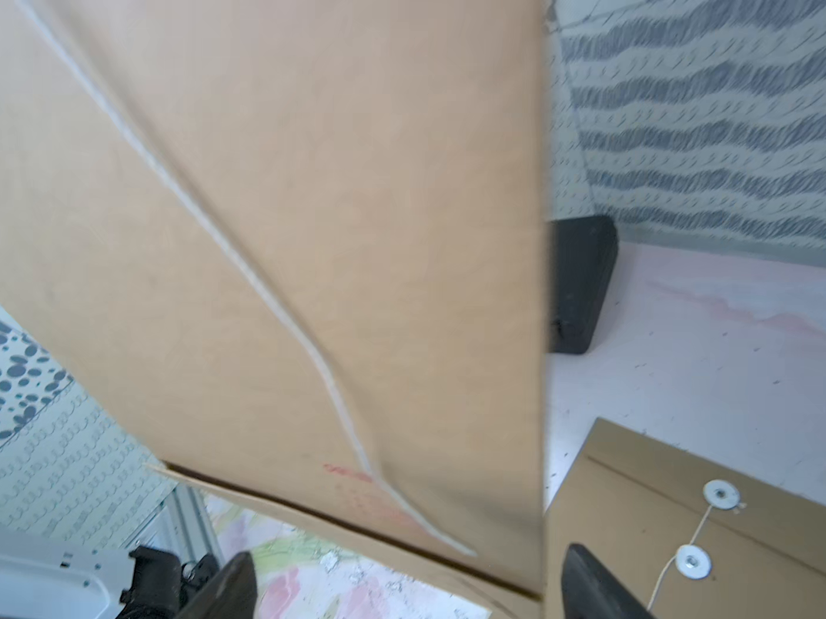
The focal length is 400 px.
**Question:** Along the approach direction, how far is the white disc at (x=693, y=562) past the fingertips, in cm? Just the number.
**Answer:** 15.7

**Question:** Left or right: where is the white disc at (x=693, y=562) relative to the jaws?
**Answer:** right

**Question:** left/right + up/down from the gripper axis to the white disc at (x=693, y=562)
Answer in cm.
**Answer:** 23.8 right, 20.8 down

